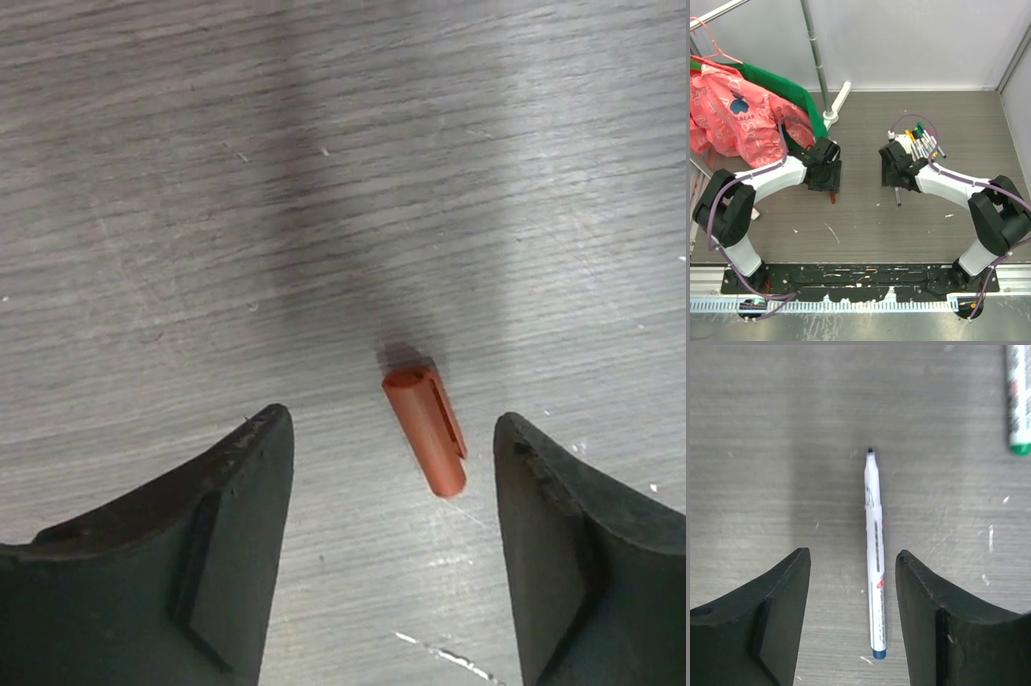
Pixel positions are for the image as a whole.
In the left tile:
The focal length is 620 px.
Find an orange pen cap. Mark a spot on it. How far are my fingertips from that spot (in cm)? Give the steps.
Where the fingertips would meet: at (391, 421), depth ≈ 14.9 cm
Orange pen cap: at (428, 431), depth ≈ 16.6 cm
Ahead = object depth − fingertip depth = 16.6 − 14.9 = 1.7 cm
Right of the fingertips ≈ 1.0 cm
Down from the fingertips ≈ 0.5 cm
Straight-line distance = √(ahead² + right² + down²) = √(1.7² + 1.0² + 0.5²) = 2.0 cm
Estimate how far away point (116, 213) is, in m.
0.14
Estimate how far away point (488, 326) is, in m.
0.17
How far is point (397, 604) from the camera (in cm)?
21.0
